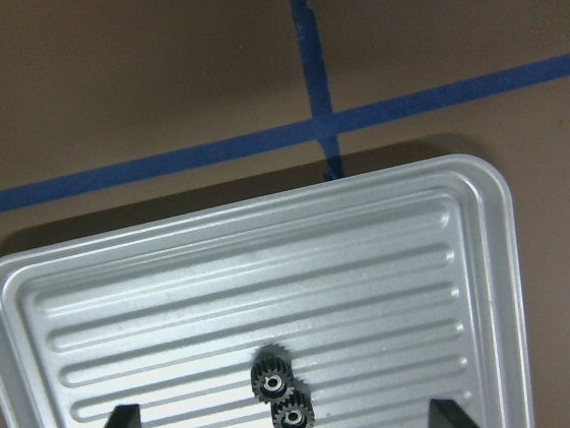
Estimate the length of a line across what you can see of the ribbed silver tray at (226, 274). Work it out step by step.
Real size ≈ 27.0 cm
Opposite edges: (5, 417), (523, 307)
Size in pixels = sqrt((523 - 5)^2 + (417 - 307)^2) = 530 px
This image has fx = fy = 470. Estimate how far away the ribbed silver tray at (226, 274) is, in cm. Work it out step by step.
Depth = focal length * real size / size in pixels = 470 * 27.0 / 530 = 23.9 cm
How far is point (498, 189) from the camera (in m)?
0.225
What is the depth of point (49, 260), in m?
0.226
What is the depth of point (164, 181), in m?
0.224
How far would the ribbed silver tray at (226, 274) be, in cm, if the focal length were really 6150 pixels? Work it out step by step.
Depth = focal length * real size / size in pixels = 6150 * 27.0 / 530 = 313.3 cm
